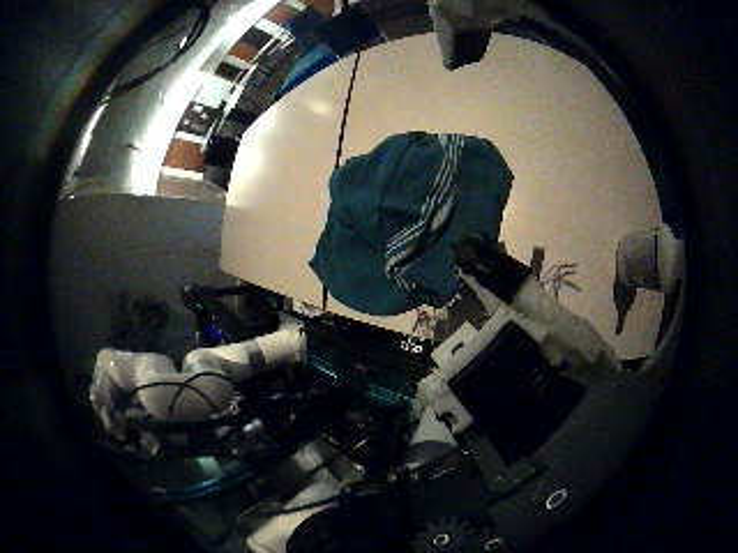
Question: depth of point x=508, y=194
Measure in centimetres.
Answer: 19.0 centimetres

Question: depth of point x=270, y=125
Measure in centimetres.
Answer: 53.9 centimetres

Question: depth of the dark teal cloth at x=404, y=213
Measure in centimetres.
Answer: 19.1 centimetres

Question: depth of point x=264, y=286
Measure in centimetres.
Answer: 50.4 centimetres

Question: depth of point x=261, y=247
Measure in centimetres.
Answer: 51.1 centimetres

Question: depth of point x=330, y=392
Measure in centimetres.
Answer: 45.1 centimetres

